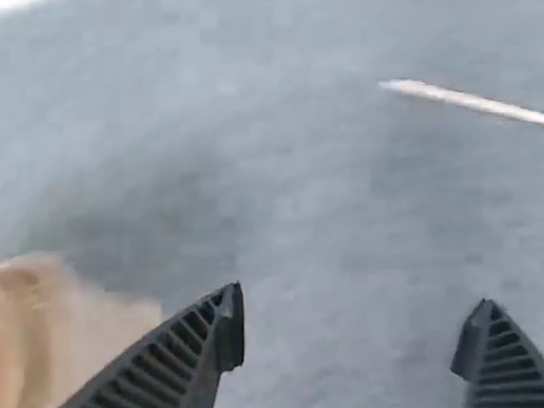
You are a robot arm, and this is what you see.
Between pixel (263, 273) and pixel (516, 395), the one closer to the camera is pixel (516, 395).
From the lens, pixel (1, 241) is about 36.1 cm away.
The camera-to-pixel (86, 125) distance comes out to 38.0 cm.
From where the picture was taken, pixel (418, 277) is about 33.3 cm away.
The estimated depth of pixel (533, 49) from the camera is 37.1 cm.
